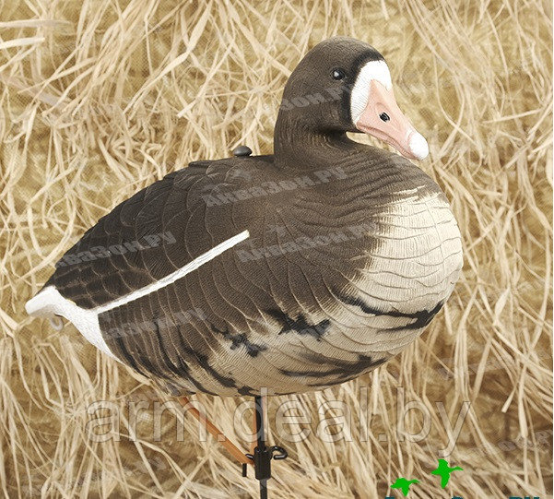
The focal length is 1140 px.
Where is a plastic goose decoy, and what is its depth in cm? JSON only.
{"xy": [273, 248], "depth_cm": 121.3}
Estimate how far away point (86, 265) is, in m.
1.38
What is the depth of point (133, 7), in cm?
180.0
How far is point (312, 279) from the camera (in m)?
1.20
